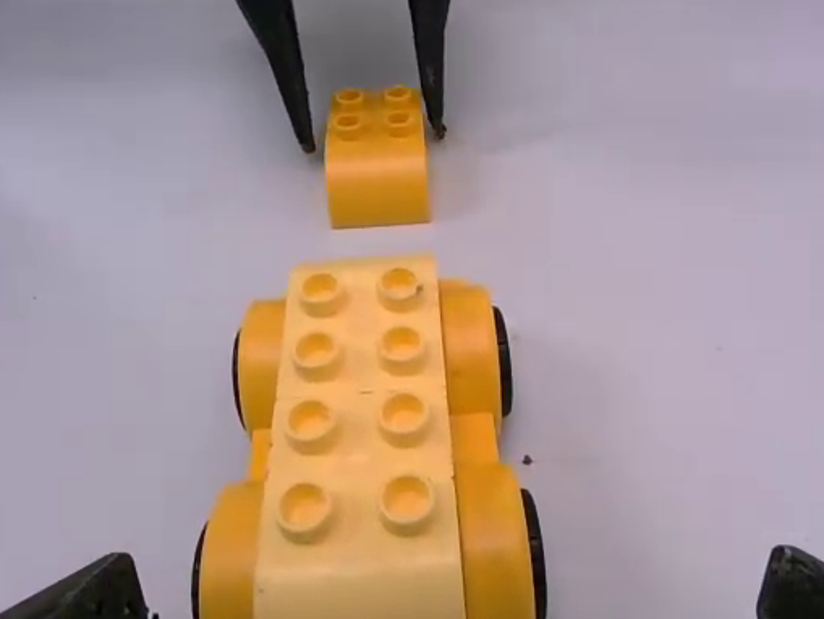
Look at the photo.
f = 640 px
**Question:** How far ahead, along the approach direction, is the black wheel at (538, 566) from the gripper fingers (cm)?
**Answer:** 1.2

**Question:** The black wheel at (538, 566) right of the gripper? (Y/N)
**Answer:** Y

